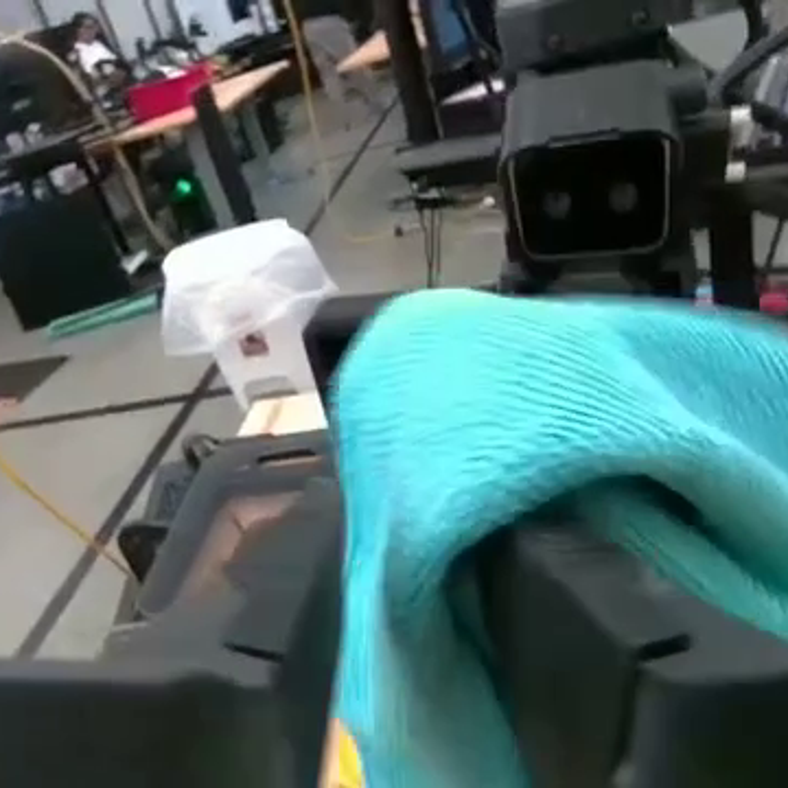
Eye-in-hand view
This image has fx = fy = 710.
**Question:** Euclidean distance, fingertips → the teal towel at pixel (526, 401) in millimeters?
**Answer:** 33 millimetres

